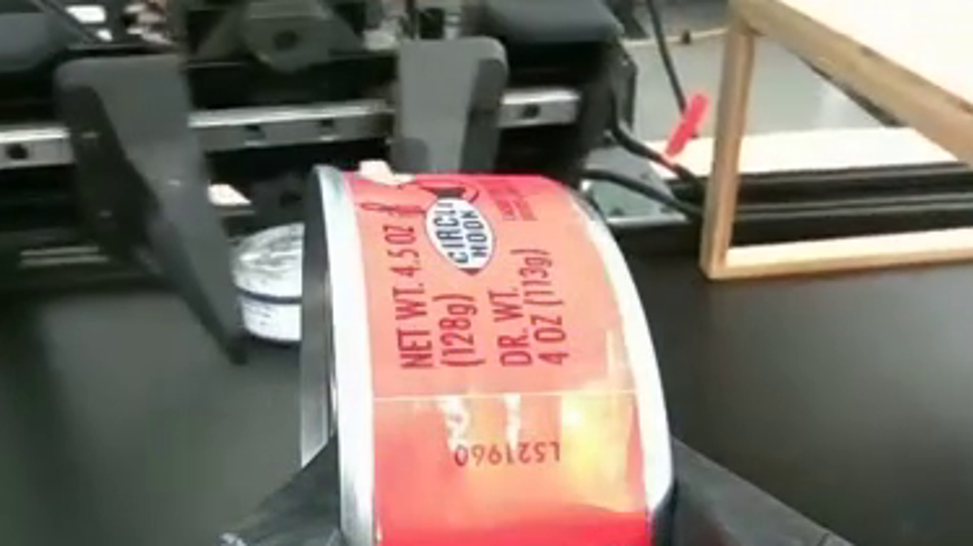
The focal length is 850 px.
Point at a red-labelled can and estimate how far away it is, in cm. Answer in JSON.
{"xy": [493, 391], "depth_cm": 8.5}
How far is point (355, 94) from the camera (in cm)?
23.3
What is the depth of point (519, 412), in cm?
8.4
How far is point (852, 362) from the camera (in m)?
0.43
